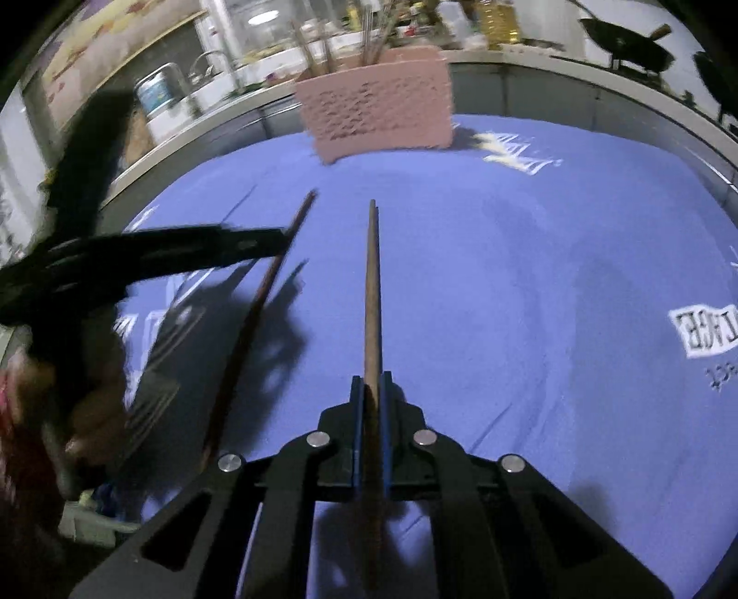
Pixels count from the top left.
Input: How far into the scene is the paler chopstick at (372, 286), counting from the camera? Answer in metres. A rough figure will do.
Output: The depth is 0.16 m.
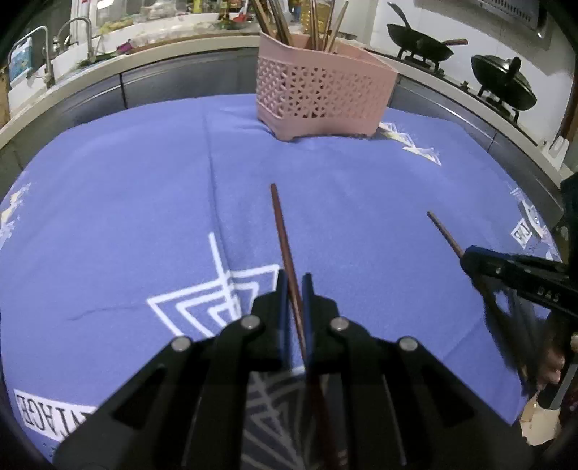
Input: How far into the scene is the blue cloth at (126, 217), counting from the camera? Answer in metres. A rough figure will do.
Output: The depth is 0.14 m.
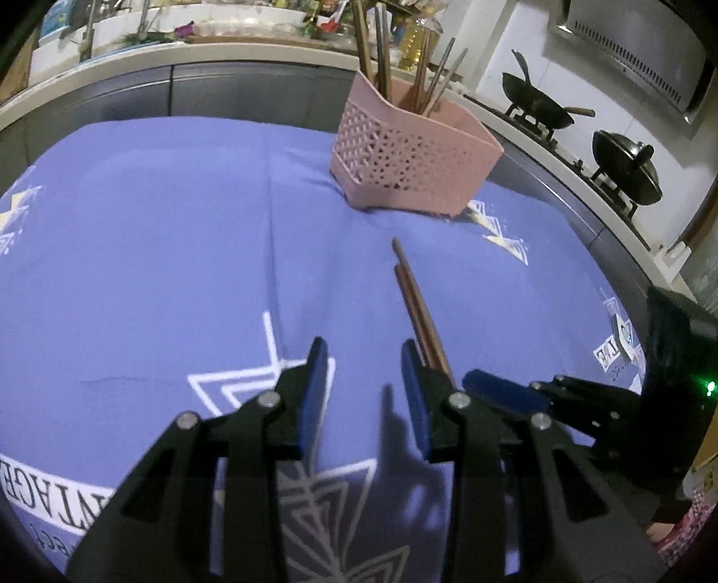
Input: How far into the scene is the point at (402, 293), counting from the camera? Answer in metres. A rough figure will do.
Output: The depth is 0.21 m.
